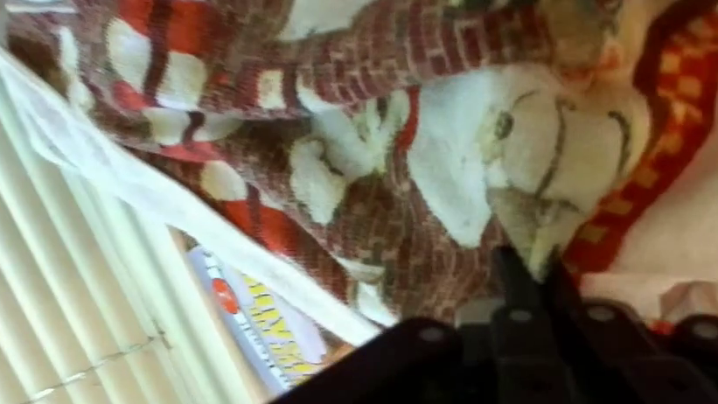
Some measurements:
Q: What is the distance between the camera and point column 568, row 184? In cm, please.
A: 14.6 centimetres
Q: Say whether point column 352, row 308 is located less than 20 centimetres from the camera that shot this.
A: no
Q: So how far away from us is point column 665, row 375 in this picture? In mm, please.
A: 96 millimetres
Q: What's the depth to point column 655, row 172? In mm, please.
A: 162 millimetres
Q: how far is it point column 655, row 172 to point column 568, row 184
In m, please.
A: 0.033 metres
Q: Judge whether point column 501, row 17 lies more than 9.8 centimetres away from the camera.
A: yes
